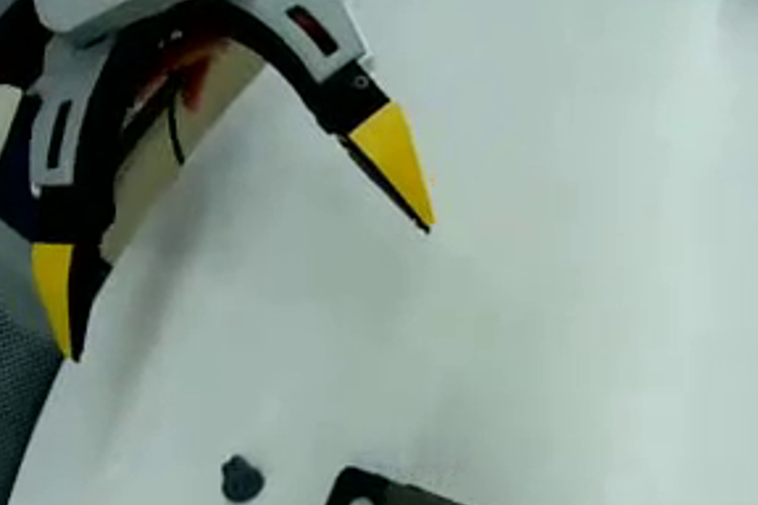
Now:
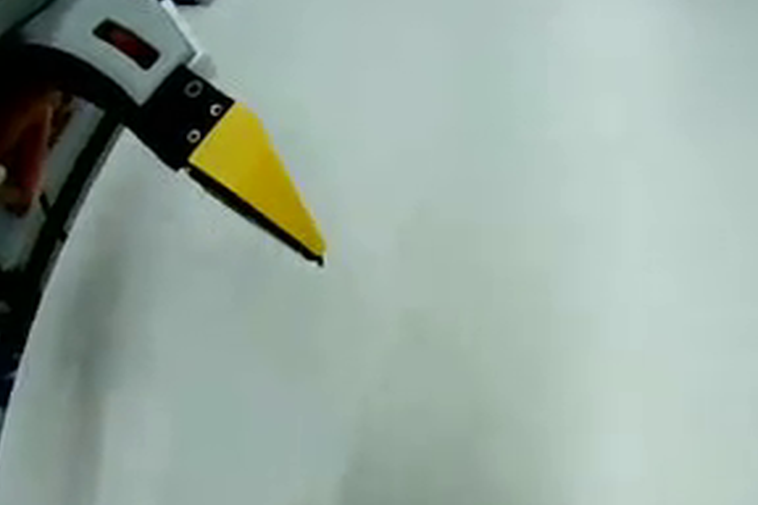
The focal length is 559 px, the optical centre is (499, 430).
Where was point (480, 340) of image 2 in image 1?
[563, 343]
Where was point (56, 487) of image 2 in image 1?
[136, 376]
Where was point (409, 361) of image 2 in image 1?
[499, 345]
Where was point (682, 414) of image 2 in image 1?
[716, 447]
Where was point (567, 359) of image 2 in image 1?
[632, 377]
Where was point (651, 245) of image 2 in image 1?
[722, 299]
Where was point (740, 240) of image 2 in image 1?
out of view
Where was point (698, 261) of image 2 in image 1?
out of view
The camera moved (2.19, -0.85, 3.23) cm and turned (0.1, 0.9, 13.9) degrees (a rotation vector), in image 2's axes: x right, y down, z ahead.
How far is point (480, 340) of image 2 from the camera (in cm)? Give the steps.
In image 1: (563, 343)
Lens distortion: small
Without the rotation = (563, 343) rotated by (-0.1, -0.9, -13.9) degrees = (532, 332)
Parallax in x = 532 - 480 = 52 px
Pixels from centre = 532 - 499 = 33 px
Depth = (focal length * move right - pixels from centre * move ahead) / parallax = (559 * 2.19 - 33 * 3.23) / 52 = (1224.21 - 106.59) / 52 = 1117.62 / 52 = 21.5 cm
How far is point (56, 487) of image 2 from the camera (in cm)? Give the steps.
In image 1: (136, 376)
Lens distortion: too large to triangulate
Depth by eye ~ 20.0 cm
